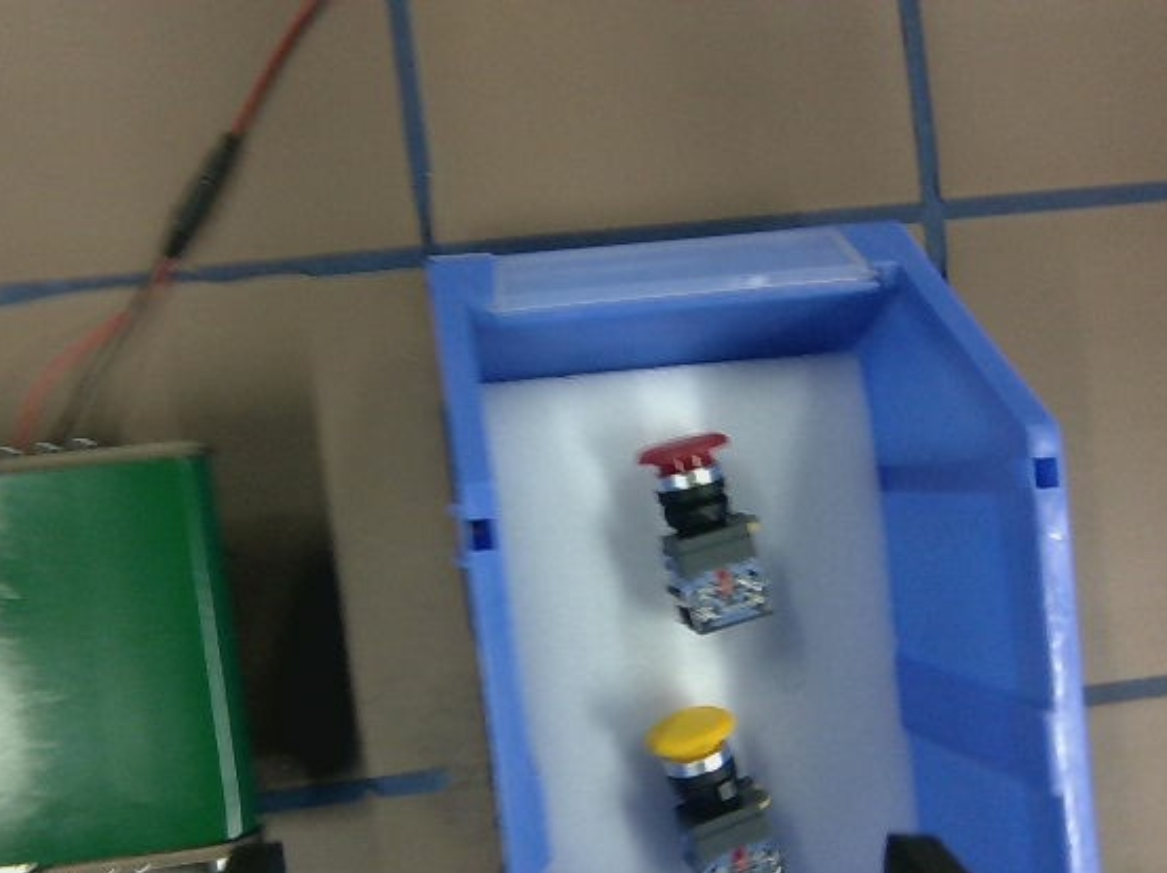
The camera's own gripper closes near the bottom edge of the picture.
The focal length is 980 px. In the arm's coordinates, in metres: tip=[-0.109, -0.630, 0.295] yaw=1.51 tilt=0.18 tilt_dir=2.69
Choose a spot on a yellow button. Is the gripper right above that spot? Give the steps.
Yellow button: at (693, 732)
Spot straight below the gripper: (514, 713)
Gap right in the image ≈ 0.079 m
Gap up in the image ≈ -0.023 m
Image right, in the arm's axes = (cos(yaw), sin(yaw)) = (cos(1.51), sin(1.51)) = (0.061, 0.998)
Image up, in the arm's axes = (-sin(yaw), cos(yaw)) = (-0.998, 0.061)
Move = gap right × image right + gap up × image up = 0.079 × (0.061, 0.998) + (-0.023) × (-0.998, 0.061) = (0.028, 0.077) m
Goal = tip + move = (-0.109, -0.630) + (0.028, 0.077) = (-0.081, -0.553) m
Length of the move = √(0.028² + 0.077²) = 0.082 m
Lined up (within 0.02 m)? 0.082 ≥ 0.02, so no
